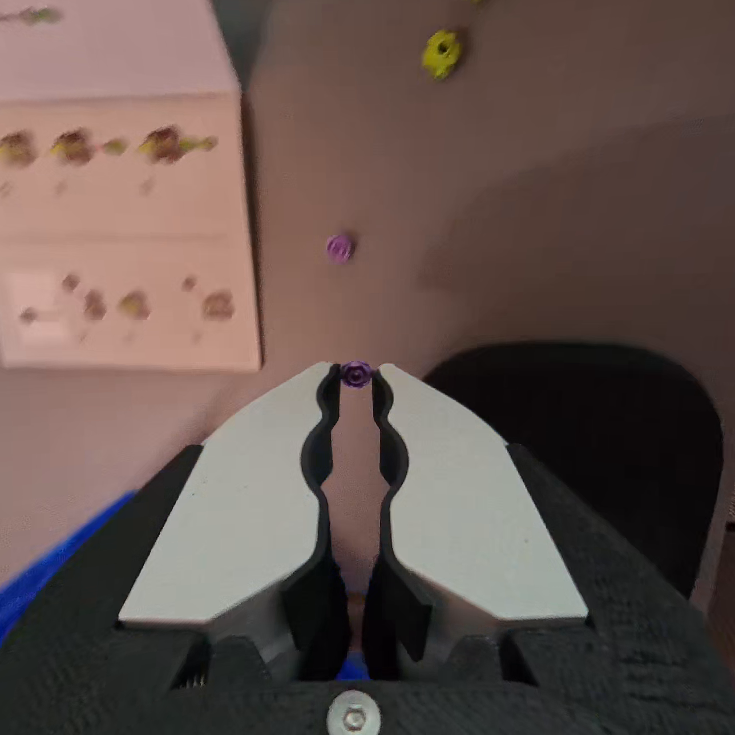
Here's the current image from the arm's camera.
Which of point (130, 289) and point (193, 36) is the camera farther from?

The more distant is point (130, 289).

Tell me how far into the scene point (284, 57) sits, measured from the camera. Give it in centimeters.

17.0 cm or so.

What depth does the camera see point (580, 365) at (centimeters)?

Close to 17.3 cm.

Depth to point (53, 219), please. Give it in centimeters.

It's 18.9 cm away.

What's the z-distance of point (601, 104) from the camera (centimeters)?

16.5 cm or so.

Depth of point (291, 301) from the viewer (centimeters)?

That's 19.0 cm.

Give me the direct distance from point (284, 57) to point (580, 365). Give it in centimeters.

It's about 15.2 cm.

